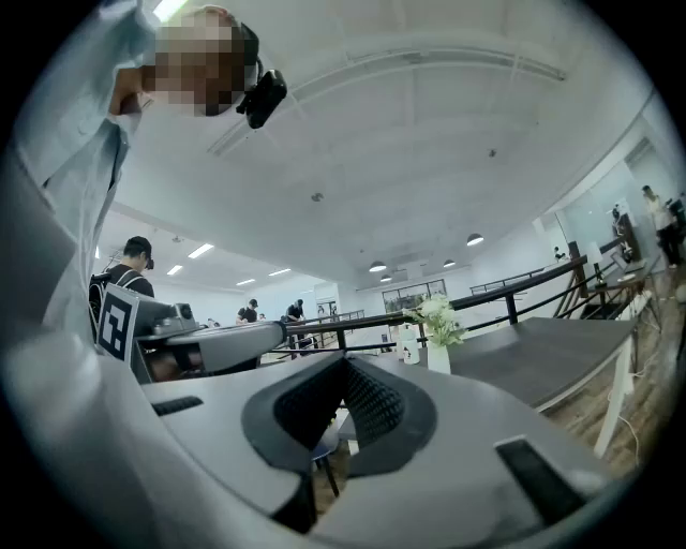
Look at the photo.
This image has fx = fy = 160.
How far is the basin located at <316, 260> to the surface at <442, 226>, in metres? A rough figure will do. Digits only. no basin in this image
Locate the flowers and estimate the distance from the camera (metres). <437, 314>, 0.5 metres
